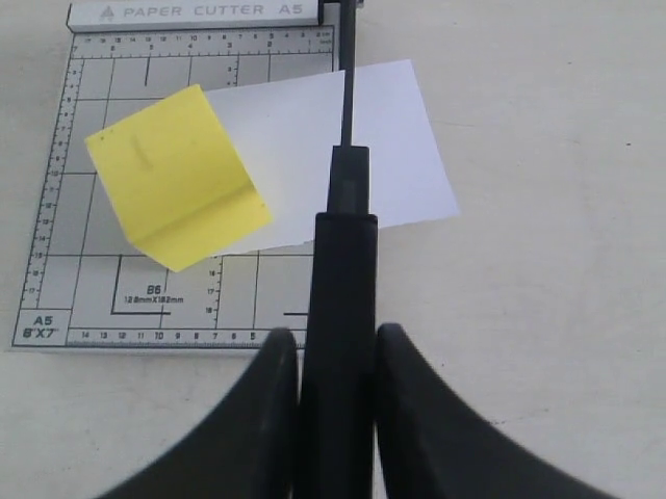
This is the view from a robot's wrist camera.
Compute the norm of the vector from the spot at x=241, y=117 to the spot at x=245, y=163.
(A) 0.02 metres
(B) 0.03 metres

(B) 0.03 metres

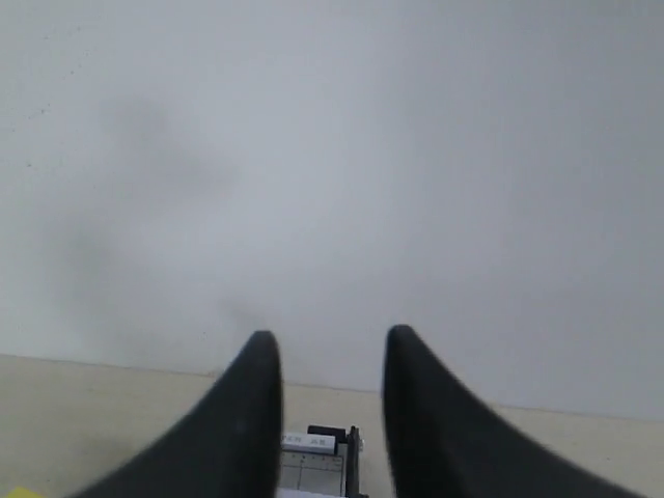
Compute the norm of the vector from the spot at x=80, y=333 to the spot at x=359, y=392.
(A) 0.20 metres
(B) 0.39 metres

(B) 0.39 metres

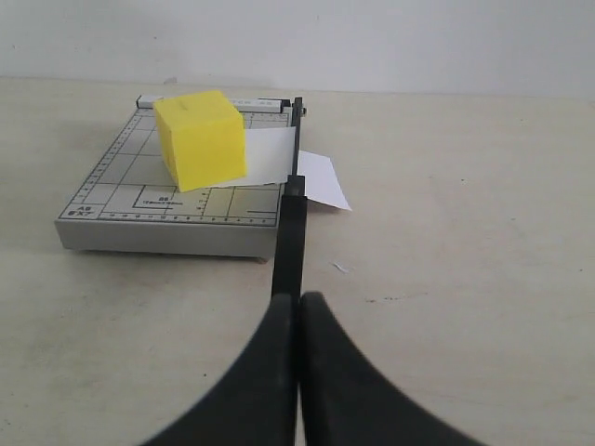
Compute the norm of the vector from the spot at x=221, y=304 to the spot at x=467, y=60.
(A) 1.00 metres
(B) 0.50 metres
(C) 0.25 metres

(B) 0.50 metres

